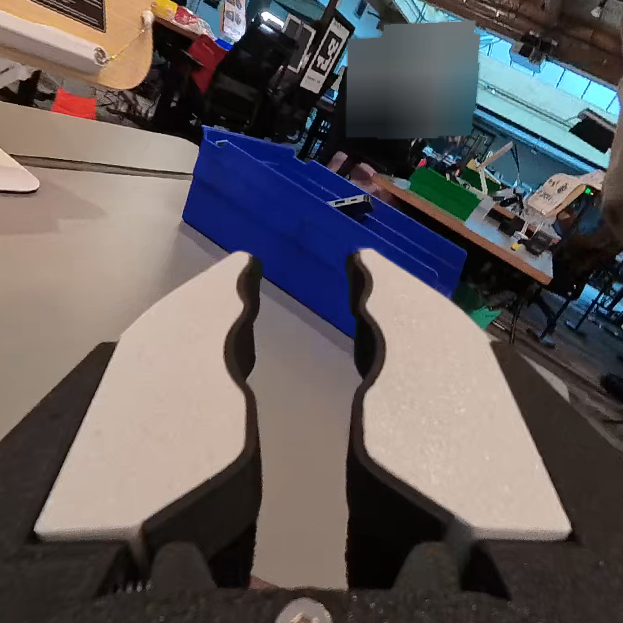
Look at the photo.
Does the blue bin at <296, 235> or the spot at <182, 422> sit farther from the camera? The blue bin at <296, 235> sits farther back.
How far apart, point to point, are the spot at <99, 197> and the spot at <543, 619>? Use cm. Somewhere around 50.6 cm.
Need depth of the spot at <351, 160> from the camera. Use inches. Roughly 84.9 in.
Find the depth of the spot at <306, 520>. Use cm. Its depth is about 25.6 cm.
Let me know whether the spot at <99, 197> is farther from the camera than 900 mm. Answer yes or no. No
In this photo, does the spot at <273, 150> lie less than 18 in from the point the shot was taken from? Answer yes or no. No
